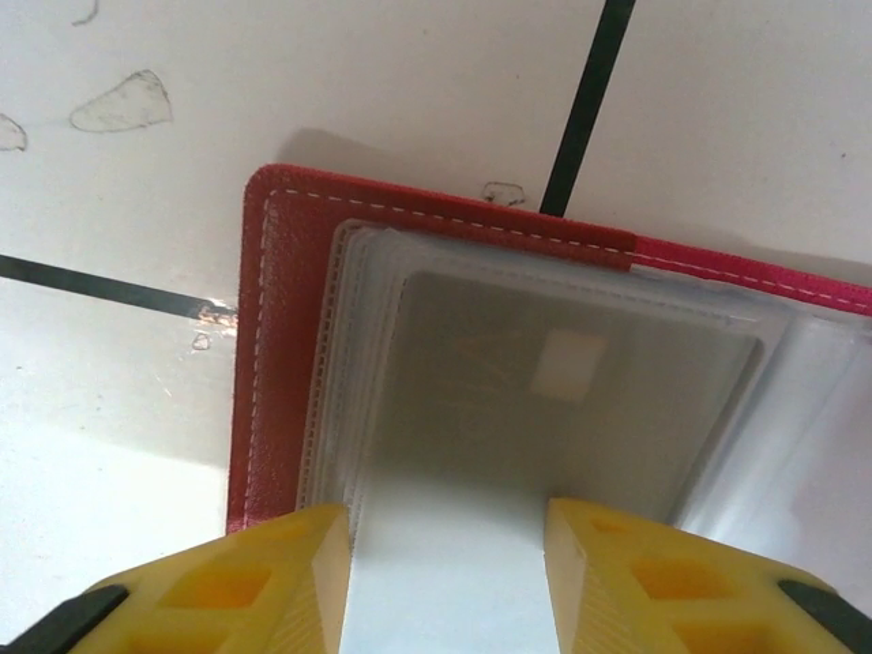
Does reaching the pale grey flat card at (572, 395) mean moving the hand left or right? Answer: right
